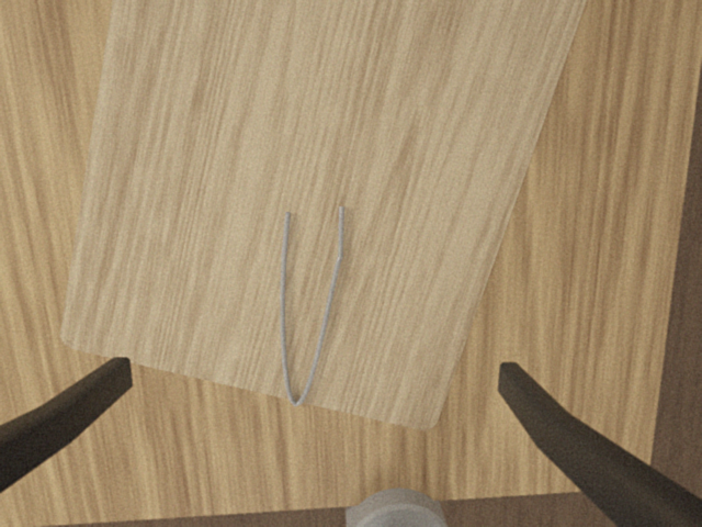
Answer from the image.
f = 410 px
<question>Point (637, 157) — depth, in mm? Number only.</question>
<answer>313</answer>
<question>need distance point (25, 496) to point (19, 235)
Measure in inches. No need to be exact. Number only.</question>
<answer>9</answer>
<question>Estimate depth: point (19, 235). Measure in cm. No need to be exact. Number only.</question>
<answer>30</answer>
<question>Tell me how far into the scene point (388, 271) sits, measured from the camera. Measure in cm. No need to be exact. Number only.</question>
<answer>32</answer>
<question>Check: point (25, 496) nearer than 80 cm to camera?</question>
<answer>Yes.</answer>
